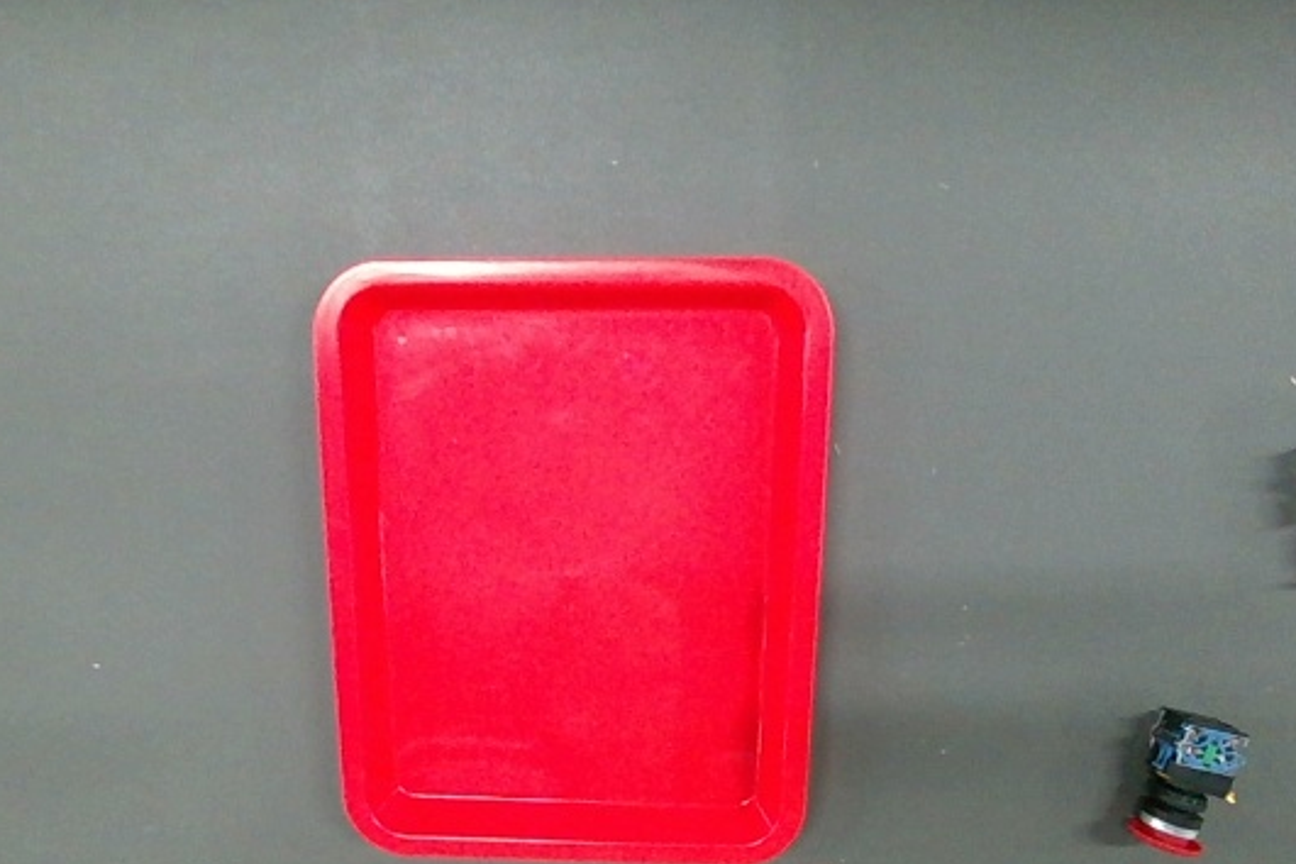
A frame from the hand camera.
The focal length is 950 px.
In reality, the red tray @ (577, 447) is 26.3 cm wide.
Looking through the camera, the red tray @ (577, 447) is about 51.3 cm away.
